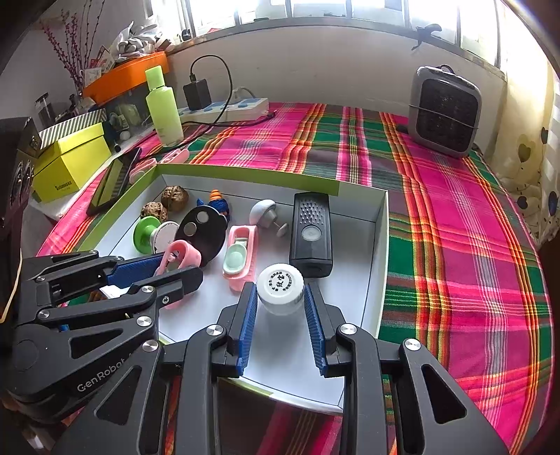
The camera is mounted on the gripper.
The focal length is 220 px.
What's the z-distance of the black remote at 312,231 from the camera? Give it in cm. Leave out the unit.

14.2

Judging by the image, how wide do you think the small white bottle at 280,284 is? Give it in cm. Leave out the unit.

2.5

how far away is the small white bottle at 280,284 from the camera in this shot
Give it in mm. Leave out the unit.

118

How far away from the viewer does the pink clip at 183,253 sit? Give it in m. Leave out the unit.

0.139

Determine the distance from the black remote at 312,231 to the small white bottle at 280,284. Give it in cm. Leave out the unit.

4.4

